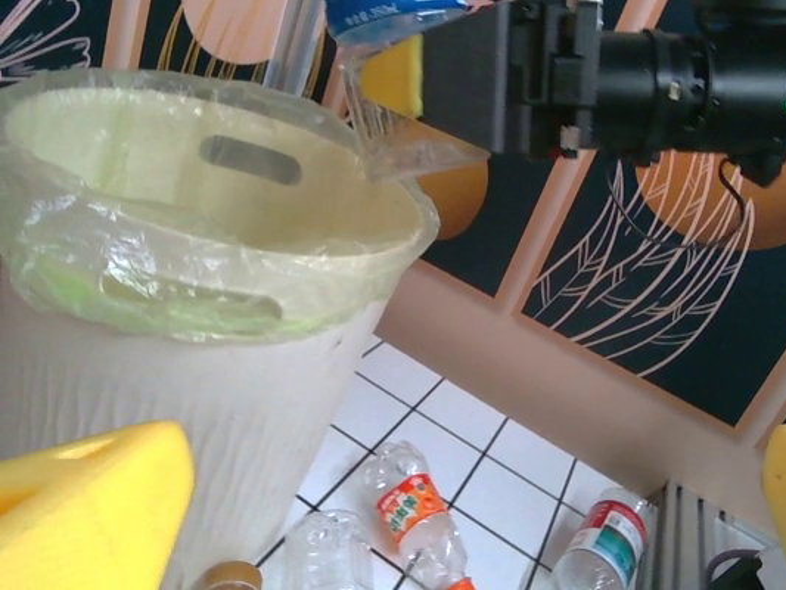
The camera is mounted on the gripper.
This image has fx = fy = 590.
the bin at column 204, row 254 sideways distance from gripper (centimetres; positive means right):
-13.0
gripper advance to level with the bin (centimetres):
17.9
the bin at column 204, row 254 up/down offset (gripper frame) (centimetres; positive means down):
5.9
